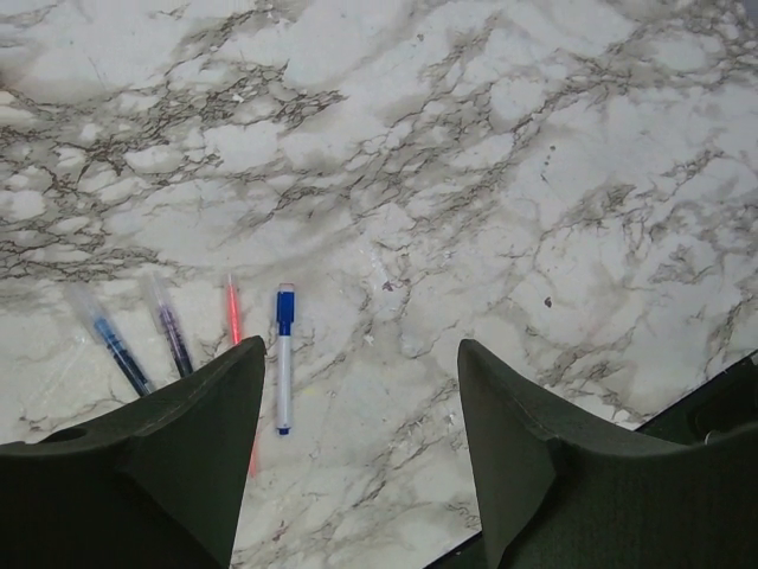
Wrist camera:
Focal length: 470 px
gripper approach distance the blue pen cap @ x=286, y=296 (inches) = 5.5
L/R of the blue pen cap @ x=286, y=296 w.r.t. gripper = left
